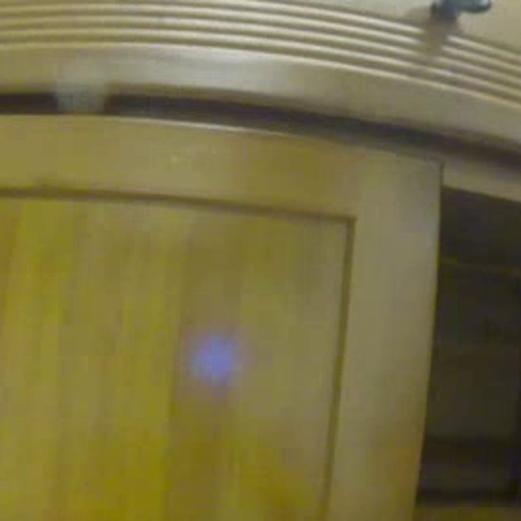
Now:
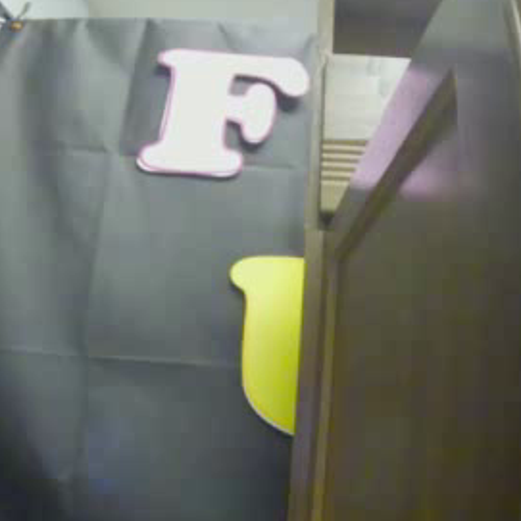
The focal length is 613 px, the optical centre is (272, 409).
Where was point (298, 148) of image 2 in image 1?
hidden
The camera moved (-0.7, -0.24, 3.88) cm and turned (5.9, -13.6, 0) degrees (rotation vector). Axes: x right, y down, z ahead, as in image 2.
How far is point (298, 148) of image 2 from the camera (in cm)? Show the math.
Match in image 1: hidden, so can't triangulate
Estimated depth ≈ 45.3 cm
